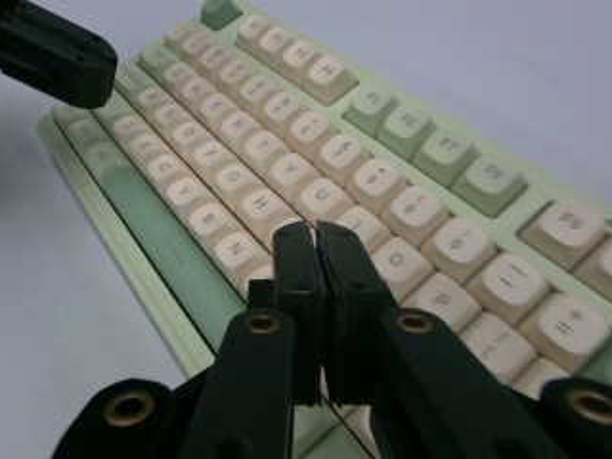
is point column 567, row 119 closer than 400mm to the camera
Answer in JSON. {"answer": true}
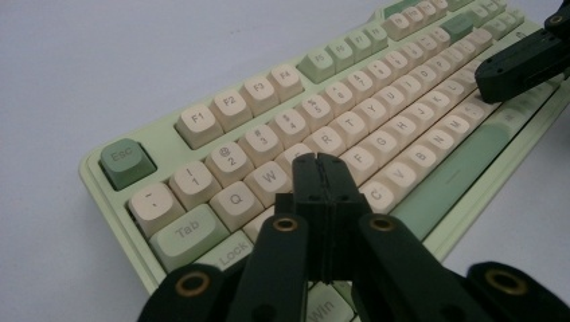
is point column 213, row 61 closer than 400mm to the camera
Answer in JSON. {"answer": true}
